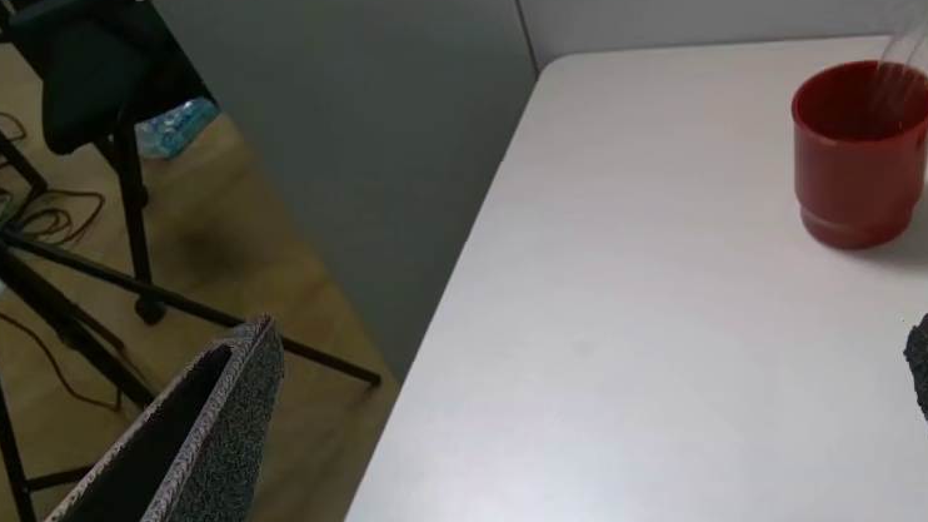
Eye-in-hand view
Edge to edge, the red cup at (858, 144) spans 77 mm.
